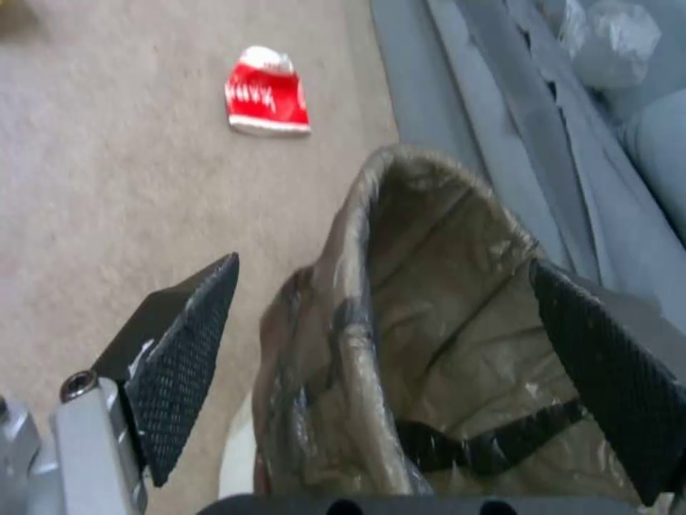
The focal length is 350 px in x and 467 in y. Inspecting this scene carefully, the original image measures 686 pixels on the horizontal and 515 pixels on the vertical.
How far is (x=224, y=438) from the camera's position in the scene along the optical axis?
0.331 meters

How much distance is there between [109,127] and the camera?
1.288ft

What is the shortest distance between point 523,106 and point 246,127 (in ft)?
1.355

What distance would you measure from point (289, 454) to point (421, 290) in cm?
17.6

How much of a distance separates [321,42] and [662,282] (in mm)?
699

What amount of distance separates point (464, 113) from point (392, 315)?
41.7 centimetres

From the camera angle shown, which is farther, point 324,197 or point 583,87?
point 583,87

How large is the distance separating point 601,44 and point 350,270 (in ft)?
3.229

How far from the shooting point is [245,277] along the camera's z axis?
421 mm

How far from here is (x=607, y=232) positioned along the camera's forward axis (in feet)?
1.297

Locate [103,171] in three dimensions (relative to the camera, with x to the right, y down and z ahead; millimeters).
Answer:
(-253, -71, 368)

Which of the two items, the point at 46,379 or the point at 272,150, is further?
the point at 272,150

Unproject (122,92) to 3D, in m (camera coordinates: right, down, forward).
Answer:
(-0.268, -0.154, 0.423)

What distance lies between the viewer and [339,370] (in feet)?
0.483

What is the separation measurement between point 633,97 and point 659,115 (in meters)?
0.114

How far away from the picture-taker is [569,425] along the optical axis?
0.269 metres

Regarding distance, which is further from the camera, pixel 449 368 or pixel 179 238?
pixel 179 238

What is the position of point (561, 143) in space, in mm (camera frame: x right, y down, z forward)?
(292, -117, 462)

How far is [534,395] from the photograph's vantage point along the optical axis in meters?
0.290

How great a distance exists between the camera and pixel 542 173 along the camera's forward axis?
47.2cm

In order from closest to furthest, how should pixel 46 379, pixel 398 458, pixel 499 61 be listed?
pixel 398 458 < pixel 46 379 < pixel 499 61

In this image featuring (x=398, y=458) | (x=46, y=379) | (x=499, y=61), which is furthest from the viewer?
(x=499, y=61)

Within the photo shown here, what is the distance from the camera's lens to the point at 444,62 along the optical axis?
2.292 ft
